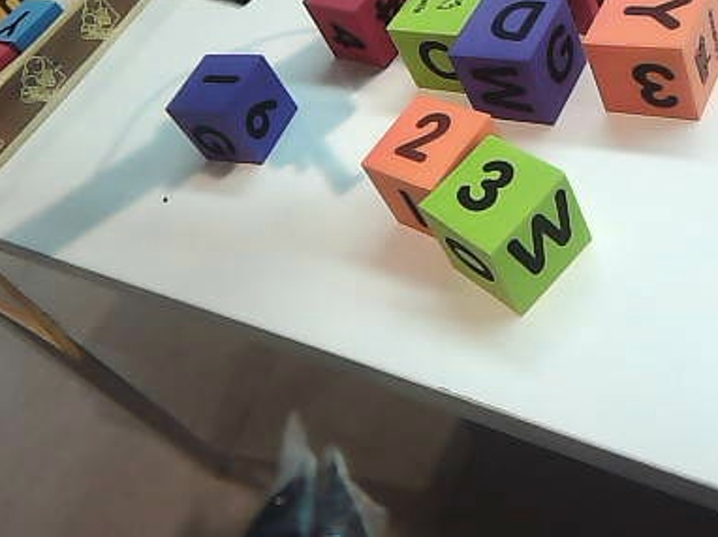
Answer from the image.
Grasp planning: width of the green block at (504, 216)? Somewhere near 6.6 centimetres.
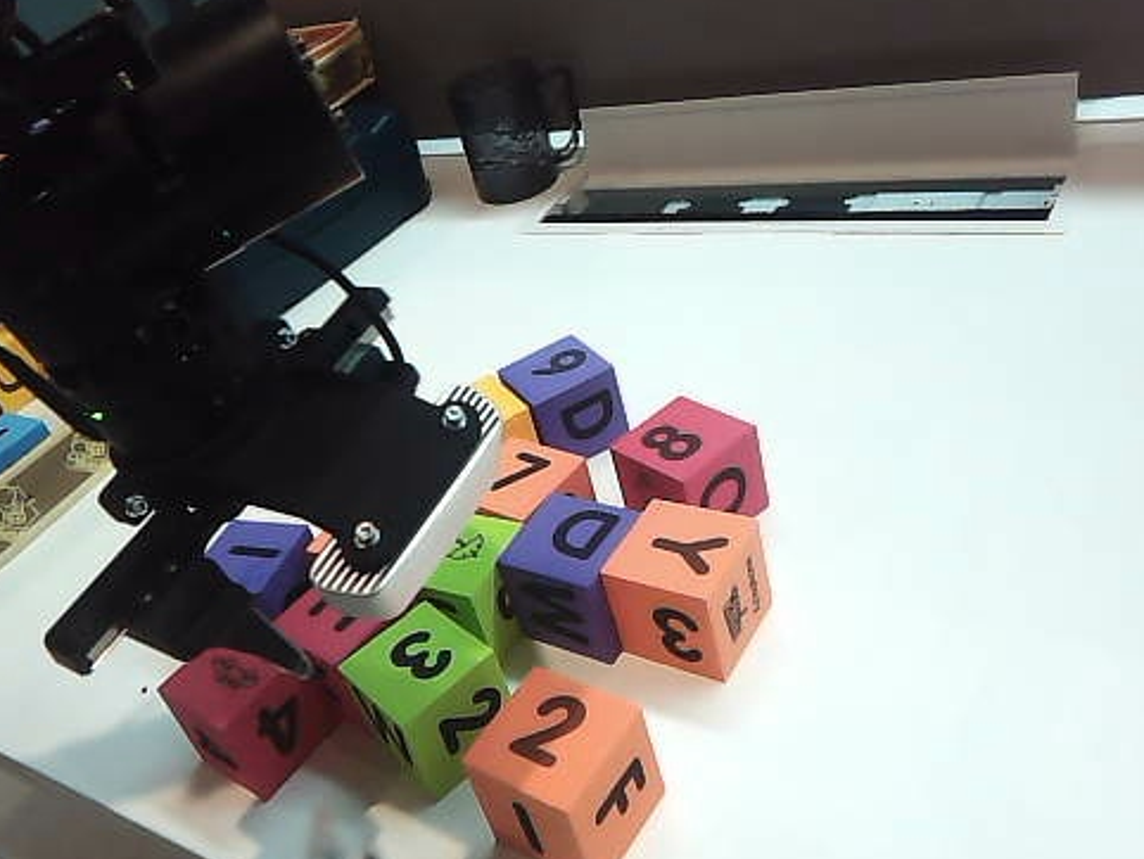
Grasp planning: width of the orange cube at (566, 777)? Somewhere near 6.9 centimetres.
